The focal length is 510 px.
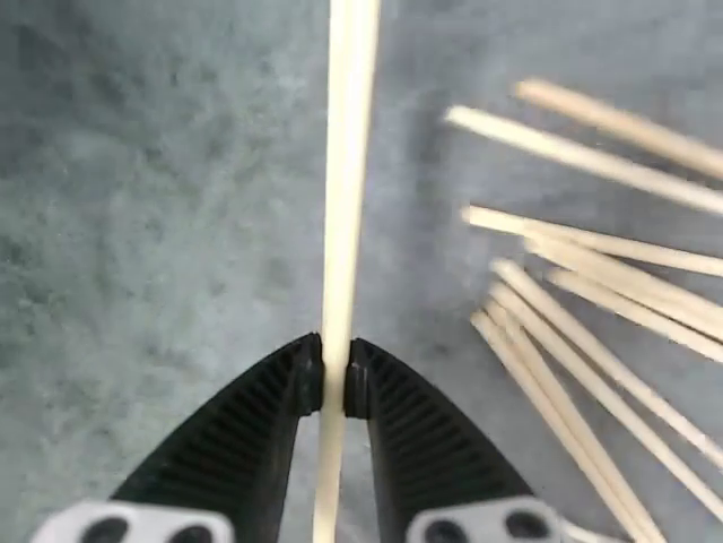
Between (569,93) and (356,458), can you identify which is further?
(356,458)

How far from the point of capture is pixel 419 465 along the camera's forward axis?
0.09 meters

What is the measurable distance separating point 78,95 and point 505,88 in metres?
0.12

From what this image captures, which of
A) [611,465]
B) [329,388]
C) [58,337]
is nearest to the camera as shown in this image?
[329,388]

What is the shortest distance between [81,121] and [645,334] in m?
0.19

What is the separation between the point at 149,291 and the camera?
0.543ft

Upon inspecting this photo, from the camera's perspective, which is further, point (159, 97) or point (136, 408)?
point (136, 408)

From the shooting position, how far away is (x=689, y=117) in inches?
5.87

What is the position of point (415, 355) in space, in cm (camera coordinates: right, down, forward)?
(1.5, 3.0, 18.1)

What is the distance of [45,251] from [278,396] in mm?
102

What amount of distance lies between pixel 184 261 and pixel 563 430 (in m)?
0.15

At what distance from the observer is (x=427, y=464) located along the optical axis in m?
0.09

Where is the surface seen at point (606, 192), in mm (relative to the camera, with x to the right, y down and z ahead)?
(72, -25, 159)

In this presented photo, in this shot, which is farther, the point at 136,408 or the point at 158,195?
the point at 136,408

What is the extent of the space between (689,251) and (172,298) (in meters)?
0.17

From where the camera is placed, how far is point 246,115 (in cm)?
14.4

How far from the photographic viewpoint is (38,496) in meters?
0.20

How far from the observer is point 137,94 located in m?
0.14

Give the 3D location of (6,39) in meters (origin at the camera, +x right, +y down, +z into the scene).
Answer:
(-0.096, -0.061, 0.132)

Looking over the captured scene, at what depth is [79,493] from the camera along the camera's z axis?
0.644 feet

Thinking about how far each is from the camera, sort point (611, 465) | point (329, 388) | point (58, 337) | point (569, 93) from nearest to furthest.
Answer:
1. point (329, 388)
2. point (569, 93)
3. point (58, 337)
4. point (611, 465)

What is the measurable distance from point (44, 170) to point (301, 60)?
8.0 cm

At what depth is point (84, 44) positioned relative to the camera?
5.26 inches
